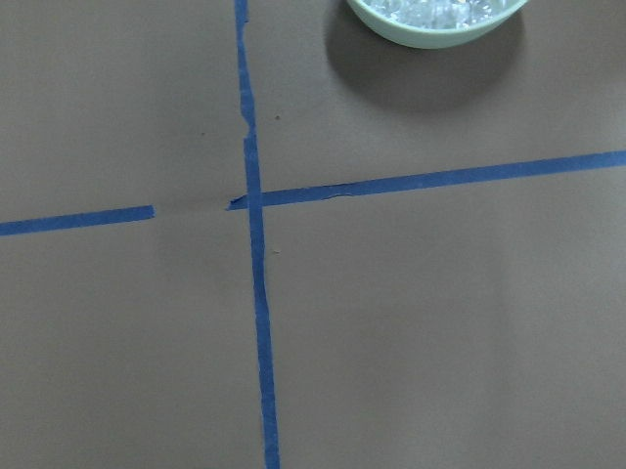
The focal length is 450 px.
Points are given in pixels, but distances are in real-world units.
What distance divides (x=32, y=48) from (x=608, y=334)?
1.494ft

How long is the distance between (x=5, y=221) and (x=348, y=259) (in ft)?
0.824

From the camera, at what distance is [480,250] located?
0.300m

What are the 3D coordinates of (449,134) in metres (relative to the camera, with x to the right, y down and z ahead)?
(0.093, -0.068, 0.310)

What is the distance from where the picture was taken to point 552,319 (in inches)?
11.50

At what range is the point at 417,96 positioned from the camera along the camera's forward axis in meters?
0.315

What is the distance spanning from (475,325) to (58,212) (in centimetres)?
30.2

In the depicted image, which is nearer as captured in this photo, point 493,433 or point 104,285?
point 493,433

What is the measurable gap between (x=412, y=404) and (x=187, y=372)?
5.95 inches

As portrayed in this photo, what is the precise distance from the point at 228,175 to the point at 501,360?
22.1 cm

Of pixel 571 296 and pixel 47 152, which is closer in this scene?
pixel 571 296

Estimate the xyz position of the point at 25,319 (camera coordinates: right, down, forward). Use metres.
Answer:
(-0.204, 0.062, 0.320)

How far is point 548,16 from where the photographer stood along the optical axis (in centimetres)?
31.4

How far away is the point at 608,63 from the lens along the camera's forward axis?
0.307 meters

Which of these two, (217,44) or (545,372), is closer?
(545,372)

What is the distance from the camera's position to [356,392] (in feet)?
0.974

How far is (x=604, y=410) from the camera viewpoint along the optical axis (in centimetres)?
28.4

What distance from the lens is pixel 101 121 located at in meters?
0.331

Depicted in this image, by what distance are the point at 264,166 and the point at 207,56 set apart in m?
0.094

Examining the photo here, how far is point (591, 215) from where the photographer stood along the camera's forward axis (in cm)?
29.7

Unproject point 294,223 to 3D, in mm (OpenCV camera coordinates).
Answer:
(-13, -7, 312)
